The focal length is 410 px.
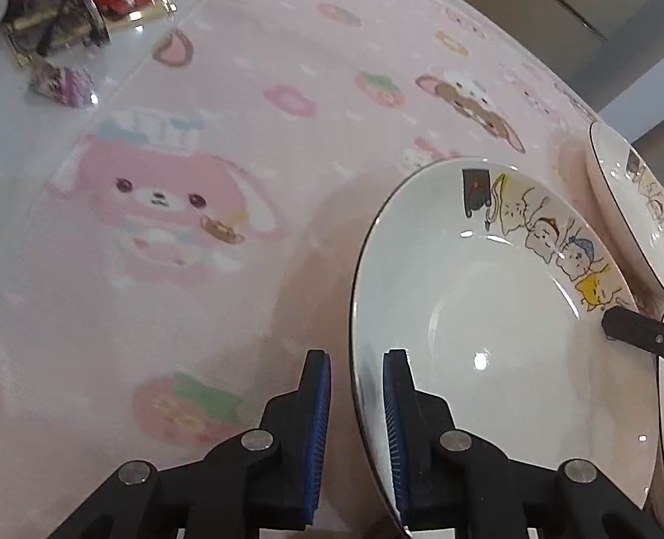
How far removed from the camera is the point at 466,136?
9.63 inches

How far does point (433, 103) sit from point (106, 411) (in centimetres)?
24.6

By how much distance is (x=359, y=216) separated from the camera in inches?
7.01

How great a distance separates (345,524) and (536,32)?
4.434 ft

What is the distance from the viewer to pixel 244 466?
70 mm

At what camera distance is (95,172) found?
134mm

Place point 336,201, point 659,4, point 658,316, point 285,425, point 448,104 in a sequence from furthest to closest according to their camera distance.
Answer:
point 659,4 > point 658,316 > point 448,104 > point 336,201 > point 285,425

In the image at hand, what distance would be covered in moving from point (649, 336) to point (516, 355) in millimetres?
90

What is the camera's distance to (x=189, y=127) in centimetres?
15.9

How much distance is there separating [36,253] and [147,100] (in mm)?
83

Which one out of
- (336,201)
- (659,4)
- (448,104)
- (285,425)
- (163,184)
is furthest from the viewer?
(659,4)

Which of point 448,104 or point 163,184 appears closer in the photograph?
point 163,184

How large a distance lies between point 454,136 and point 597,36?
3.965 ft

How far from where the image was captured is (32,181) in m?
0.121

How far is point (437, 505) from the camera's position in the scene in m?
0.063

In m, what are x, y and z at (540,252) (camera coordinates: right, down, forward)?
(0.115, -0.009, 0.207)

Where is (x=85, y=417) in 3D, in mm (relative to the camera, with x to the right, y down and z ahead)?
(-76, 45, 103)

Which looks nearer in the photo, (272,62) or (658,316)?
(272,62)

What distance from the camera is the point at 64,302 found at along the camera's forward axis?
11.3cm

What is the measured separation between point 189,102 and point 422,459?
16.6 cm

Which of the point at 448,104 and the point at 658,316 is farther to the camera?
the point at 658,316

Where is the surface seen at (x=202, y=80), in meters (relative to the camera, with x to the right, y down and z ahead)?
(-0.063, -0.089, 0.173)

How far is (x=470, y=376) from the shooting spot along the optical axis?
162mm
